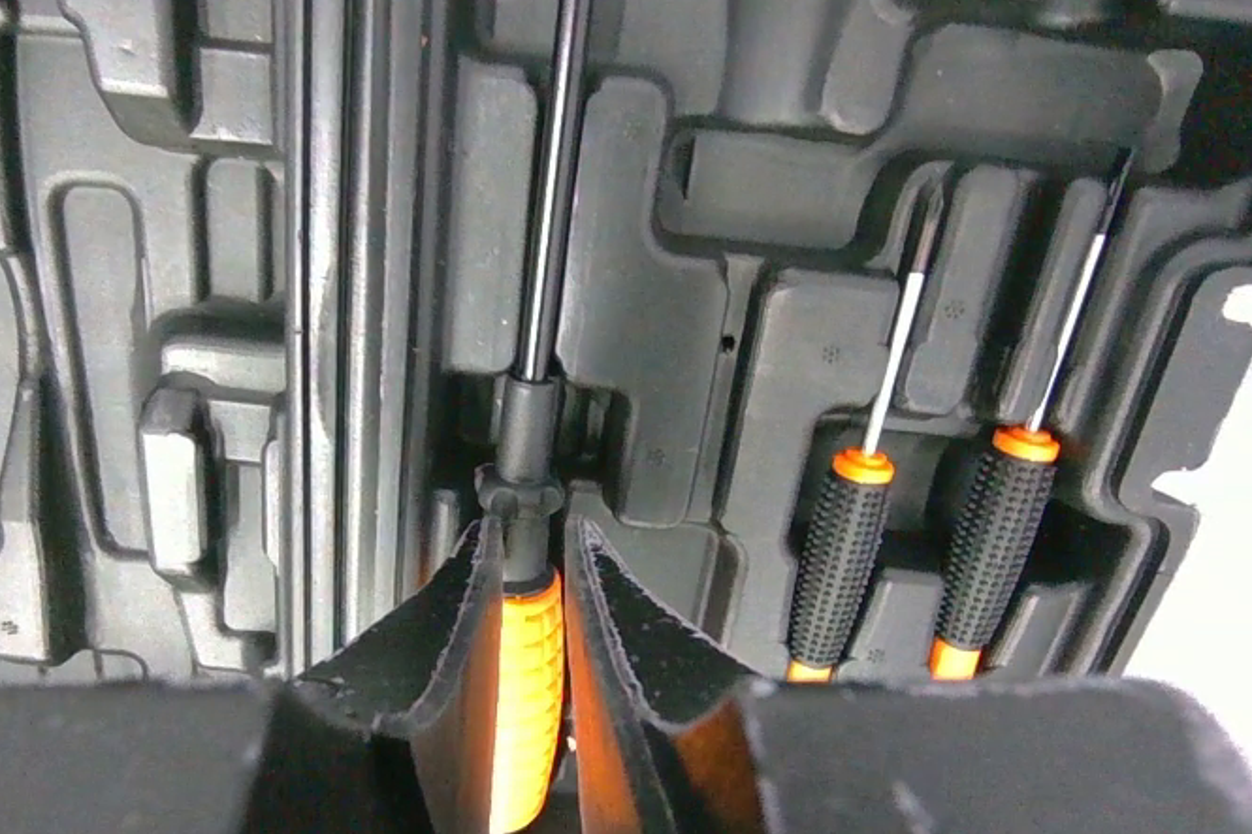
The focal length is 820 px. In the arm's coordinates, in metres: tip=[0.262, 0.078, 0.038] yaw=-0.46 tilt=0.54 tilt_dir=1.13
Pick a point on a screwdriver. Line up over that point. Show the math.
Screwdriver: pixel (1002, 513)
Going straight down, the gripper lands at: (536, 519)
Gap right in the image ≈ 0.087 m
Gap up in the image ≈ 0.003 m
Image right, in the arm's axes = (cos(yaw), sin(yaw)) = (cos(-0.46), sin(-0.46)) = (0.896, -0.444)
Image up, in the arm's axes = (-sin(yaw), cos(yaw)) = (0.444, 0.896)
Move = gap right × image right + gap up × image up = 0.087 × (0.896, -0.444) + 0.003 × (0.444, 0.896) = (0.079, -0.036) m
New position = tip + move = (0.262, 0.078) + (0.079, -0.036) = (0.341, 0.042) m
Distance to move = √(0.079² + (-0.036)²) = 0.087 m
Already lined up (within 0.02 m)? 0.087 ≥ 0.02, so no
